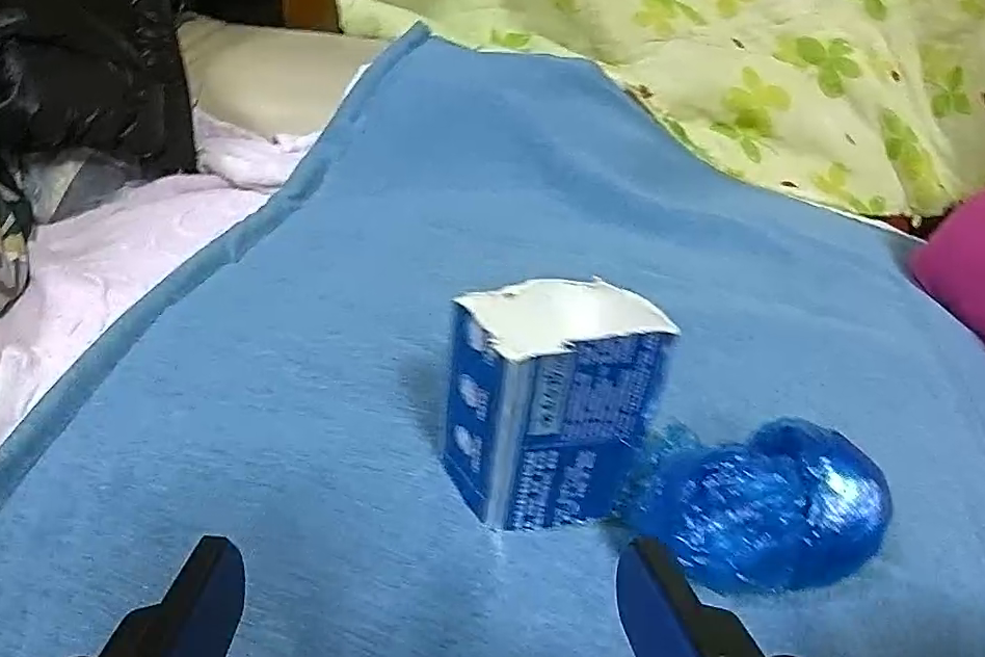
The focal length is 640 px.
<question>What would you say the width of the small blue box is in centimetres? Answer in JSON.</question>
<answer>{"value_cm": 7.3}</answer>
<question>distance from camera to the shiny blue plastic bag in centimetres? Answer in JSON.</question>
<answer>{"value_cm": 19.4}</answer>
